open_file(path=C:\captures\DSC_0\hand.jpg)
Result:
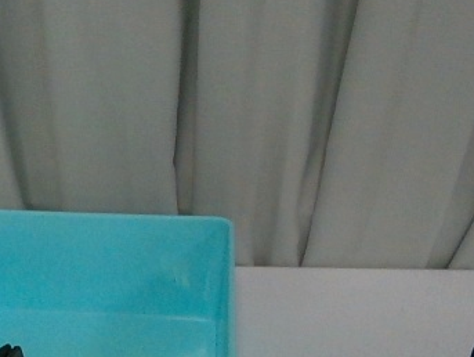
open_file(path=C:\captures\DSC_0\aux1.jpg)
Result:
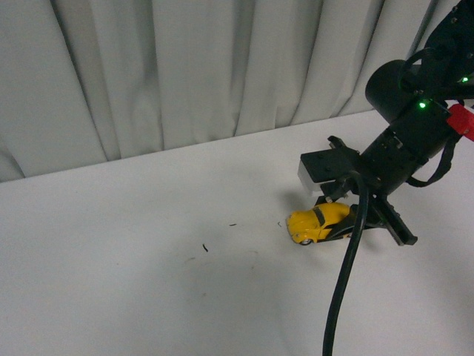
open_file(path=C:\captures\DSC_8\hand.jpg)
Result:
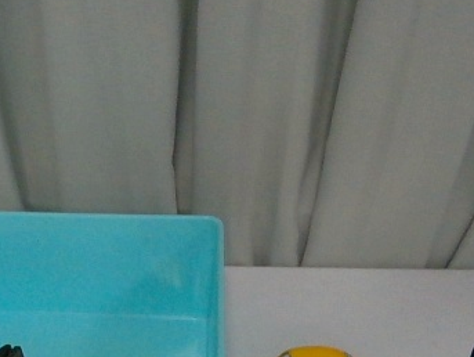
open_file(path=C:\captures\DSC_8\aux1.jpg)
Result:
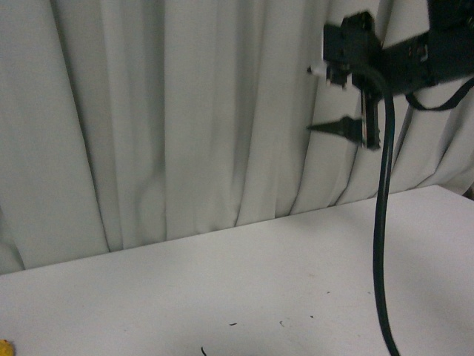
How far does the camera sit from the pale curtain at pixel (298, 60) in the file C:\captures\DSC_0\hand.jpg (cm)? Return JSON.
{"value_cm": 45.6}
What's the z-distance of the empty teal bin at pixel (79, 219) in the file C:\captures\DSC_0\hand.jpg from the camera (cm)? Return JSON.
{"value_cm": 44.3}
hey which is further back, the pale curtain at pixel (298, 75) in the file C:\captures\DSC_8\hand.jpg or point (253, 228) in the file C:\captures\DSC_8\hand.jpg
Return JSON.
{"value": "point (253, 228) in the file C:\\captures\\DSC_8\\hand.jpg"}
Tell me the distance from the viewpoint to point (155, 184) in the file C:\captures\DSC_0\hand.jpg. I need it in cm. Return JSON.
{"value_cm": 49.8}
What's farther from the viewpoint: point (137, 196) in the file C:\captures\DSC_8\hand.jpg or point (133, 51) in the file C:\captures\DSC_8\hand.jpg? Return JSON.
{"value": "point (137, 196) in the file C:\\captures\\DSC_8\\hand.jpg"}
